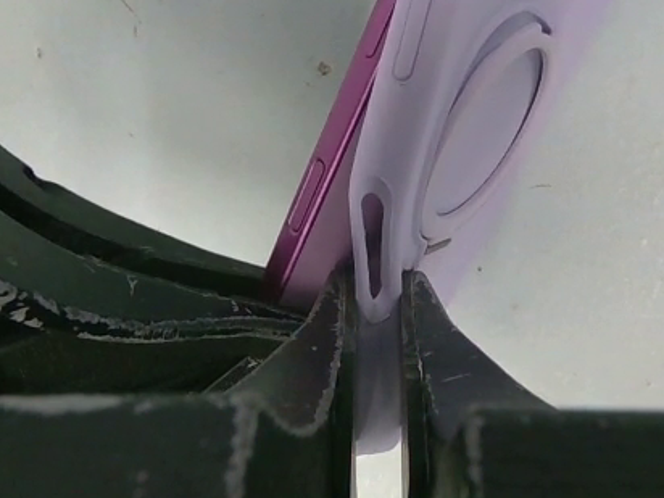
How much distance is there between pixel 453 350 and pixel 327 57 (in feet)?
0.395

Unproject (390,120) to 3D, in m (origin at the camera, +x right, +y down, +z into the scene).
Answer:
(0.011, -0.025, 0.118)

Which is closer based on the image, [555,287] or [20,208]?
[20,208]

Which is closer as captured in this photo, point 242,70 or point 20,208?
point 20,208

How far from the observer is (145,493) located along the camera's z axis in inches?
1.29

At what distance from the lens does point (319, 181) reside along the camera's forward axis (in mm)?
135

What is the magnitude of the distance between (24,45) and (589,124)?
0.188m

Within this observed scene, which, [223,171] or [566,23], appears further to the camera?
[223,171]

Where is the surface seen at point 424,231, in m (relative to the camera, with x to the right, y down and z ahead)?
(0.022, -0.004, 0.146)

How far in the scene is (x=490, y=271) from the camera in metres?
0.194

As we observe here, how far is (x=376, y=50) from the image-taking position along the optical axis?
119 mm

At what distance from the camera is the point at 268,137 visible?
0.204m

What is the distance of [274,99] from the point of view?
198 millimetres

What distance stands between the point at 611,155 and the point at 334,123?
0.289 ft

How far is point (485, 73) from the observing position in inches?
5.20

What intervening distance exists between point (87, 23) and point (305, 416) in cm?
18.5

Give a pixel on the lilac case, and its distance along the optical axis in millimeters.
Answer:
[510, 33], 132 millimeters

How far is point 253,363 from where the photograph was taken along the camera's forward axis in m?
0.136
